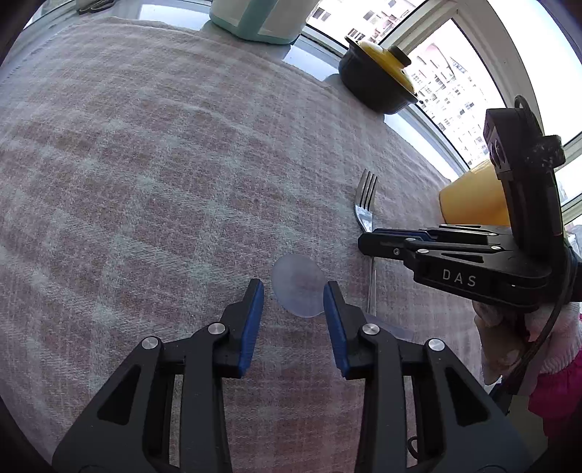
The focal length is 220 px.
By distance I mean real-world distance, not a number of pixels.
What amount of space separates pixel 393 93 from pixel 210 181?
33.2 cm

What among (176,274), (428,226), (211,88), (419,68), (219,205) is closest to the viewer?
(176,274)

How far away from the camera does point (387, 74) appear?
0.857 ft

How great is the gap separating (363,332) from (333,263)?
0.089 meters

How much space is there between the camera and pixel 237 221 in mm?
136

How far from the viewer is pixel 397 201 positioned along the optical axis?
246 millimetres

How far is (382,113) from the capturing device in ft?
1.155

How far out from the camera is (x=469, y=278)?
7.9 centimetres

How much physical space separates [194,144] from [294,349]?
150mm

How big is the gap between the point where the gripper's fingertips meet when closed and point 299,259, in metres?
0.024

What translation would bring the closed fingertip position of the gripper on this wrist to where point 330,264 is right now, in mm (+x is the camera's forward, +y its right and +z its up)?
(29, 28, 10)

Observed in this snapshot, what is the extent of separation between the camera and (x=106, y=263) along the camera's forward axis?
8.6cm

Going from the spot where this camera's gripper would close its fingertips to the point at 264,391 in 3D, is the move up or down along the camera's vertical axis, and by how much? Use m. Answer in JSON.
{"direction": "down", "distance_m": 0.057}

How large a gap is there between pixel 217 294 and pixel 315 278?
0.066 metres

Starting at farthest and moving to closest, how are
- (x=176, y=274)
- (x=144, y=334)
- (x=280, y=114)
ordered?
(x=280, y=114)
(x=176, y=274)
(x=144, y=334)

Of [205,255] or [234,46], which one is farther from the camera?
[234,46]

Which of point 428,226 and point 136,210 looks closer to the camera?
point 136,210

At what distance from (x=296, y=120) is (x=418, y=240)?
0.158 meters

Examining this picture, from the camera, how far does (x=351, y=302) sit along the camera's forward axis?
0.512ft

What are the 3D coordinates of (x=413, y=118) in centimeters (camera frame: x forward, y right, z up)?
(50.6, 34.1, 31.3)

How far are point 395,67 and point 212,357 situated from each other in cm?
41.8

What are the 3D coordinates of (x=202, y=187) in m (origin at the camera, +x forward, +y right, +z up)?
(0.131, -0.056, 0.027)

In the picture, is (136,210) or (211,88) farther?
(211,88)

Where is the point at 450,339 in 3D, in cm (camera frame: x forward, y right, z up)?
(21.5, 21.0, -14.5)

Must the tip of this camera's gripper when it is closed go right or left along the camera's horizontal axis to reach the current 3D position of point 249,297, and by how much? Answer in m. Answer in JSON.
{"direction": "left", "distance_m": 0.019}

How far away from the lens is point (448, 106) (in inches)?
80.81

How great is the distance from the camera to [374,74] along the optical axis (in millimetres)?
275
